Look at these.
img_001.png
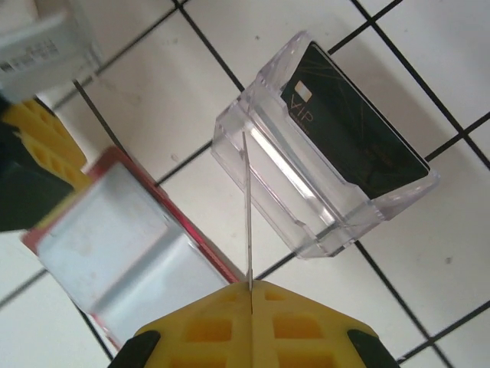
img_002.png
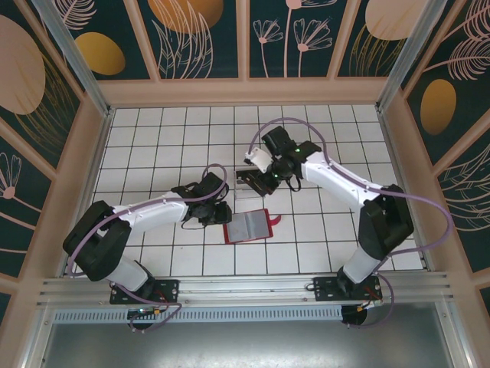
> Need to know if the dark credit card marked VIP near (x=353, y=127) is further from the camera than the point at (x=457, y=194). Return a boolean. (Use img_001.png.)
false
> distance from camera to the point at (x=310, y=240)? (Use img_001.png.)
0.212m
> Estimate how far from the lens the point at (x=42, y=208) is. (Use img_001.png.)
0.161m
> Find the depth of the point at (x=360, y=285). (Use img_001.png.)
0.208m
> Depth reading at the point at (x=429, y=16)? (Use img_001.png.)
0.205m
